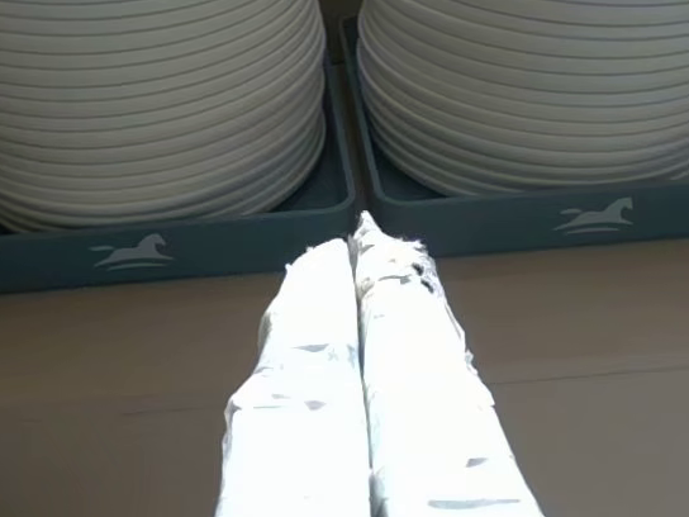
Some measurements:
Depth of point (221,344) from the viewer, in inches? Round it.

It's roughly 16in from the lens.

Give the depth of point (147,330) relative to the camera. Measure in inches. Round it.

Its depth is about 17in.

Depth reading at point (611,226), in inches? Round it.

I'd estimate 18in.

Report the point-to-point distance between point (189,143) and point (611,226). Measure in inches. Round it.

Somewhere around 9in.

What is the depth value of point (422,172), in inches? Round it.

19in.

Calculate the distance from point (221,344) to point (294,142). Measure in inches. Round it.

It comes to 5in.

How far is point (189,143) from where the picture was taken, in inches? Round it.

That's 16in.

